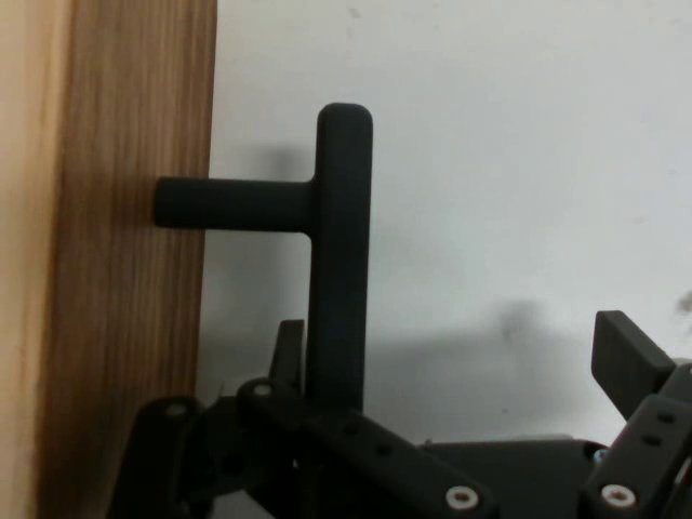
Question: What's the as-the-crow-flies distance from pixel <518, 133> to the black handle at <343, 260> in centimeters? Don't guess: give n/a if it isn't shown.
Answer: 10.6 cm

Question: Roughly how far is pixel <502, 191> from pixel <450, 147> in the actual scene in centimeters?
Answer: 2.4 cm

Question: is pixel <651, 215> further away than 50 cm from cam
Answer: no

